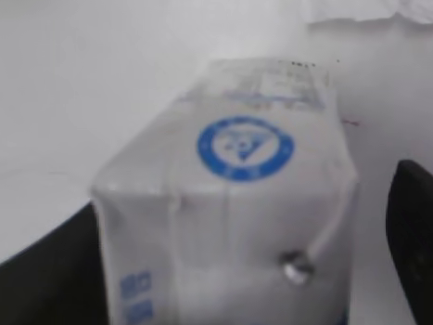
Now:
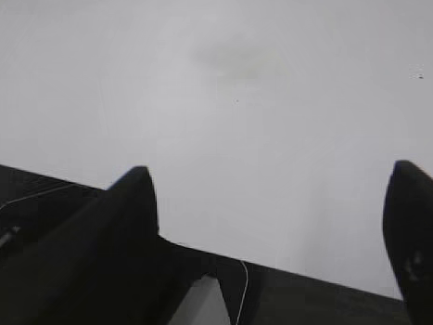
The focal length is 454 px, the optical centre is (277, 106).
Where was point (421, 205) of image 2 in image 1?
on the gripper
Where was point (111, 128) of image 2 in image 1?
out of view
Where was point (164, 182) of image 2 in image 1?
out of view
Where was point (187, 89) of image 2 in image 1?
out of view
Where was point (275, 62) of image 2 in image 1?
out of view
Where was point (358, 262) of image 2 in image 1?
out of view
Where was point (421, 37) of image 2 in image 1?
out of view
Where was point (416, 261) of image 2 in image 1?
on the gripper
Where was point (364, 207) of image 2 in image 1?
out of view
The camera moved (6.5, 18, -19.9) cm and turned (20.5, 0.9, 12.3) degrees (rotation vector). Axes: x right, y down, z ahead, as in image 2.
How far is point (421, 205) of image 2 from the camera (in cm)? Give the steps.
Match in image 1: it moves with the camera, so can't triangulate
Estimated depth ≈ 9.7 cm
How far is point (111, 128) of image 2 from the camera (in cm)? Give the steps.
Match in image 1: out of view, so can't triangulate
Estimated depth ≈ 32.7 cm
